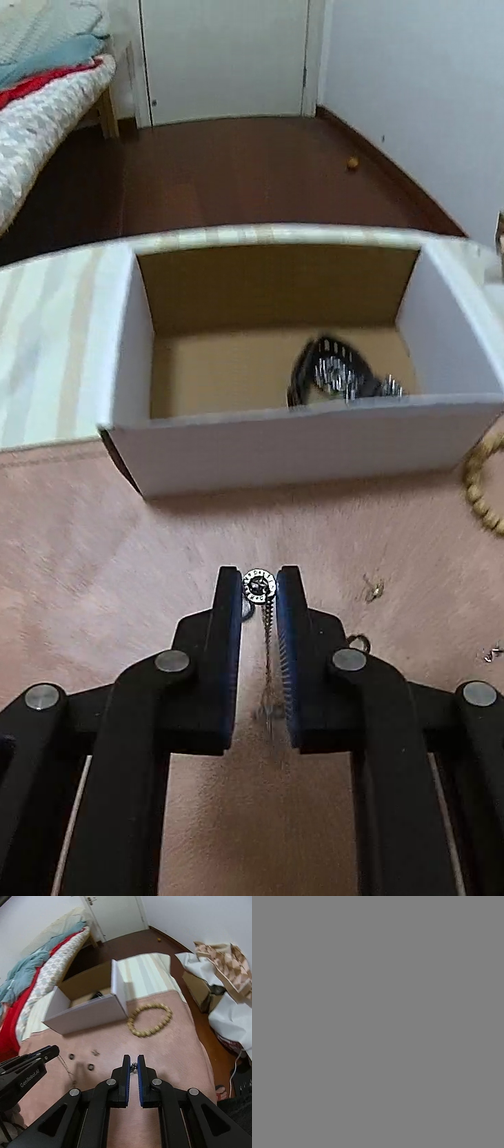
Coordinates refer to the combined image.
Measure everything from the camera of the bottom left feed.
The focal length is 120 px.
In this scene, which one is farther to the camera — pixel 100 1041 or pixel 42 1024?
pixel 42 1024

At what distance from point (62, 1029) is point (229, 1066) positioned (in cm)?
75.0

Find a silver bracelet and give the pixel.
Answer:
(133, 1067)

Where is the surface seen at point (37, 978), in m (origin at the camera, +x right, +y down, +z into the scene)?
(-0.570, -0.284, 0.578)

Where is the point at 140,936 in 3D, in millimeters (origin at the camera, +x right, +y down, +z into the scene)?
(219, -1405, 1579)

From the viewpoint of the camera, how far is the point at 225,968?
42.8cm

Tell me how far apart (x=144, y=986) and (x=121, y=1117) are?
0.891 ft

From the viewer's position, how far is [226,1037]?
41.0cm

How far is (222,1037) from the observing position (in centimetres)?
44.4

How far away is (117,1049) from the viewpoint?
209 mm

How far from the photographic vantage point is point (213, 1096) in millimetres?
120

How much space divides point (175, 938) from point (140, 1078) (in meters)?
1.542

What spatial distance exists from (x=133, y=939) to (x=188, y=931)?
3.442ft

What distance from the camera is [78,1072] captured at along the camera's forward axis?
8.16 inches

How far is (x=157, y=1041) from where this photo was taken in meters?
0.193

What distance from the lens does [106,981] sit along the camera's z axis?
0.291 meters

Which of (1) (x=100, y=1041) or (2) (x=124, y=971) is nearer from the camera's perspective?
(1) (x=100, y=1041)

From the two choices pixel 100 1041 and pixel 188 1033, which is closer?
pixel 188 1033
